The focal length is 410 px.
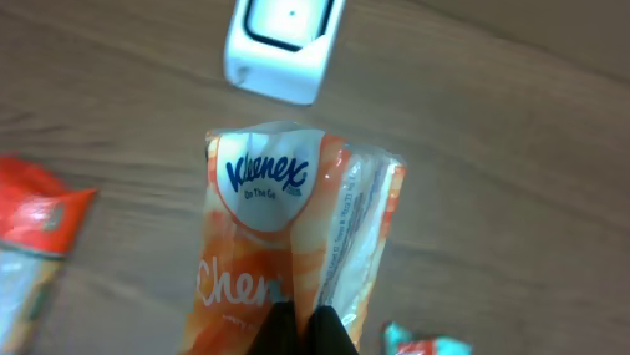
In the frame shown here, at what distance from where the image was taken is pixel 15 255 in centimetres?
32.1

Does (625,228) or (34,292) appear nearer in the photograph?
(34,292)

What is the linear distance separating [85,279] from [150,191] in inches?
3.76

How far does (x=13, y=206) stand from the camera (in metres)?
0.326

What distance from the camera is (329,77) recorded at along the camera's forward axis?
418 millimetres

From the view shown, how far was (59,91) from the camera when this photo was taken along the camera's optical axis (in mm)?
383

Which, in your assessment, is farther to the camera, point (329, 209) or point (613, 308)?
point (613, 308)

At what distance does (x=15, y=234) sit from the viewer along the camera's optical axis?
1.060 feet

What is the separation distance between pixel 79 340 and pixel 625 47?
2.124 feet

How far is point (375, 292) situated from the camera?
0.385 m

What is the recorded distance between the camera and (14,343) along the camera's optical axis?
0.321 m

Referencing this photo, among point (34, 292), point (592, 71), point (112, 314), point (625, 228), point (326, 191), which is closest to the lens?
point (326, 191)

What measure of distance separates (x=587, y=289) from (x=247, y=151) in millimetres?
442

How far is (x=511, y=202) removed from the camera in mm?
417

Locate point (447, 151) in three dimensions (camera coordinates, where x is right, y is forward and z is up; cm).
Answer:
(13.7, 41.9, 2.7)

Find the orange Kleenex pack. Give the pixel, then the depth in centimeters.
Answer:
[288,243], 9.5 centimeters

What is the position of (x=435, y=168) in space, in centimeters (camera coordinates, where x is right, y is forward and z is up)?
(12.3, 41.4, 0.9)

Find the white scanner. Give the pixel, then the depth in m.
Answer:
[286, 23], 0.347 m

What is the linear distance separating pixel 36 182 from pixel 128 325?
0.150m
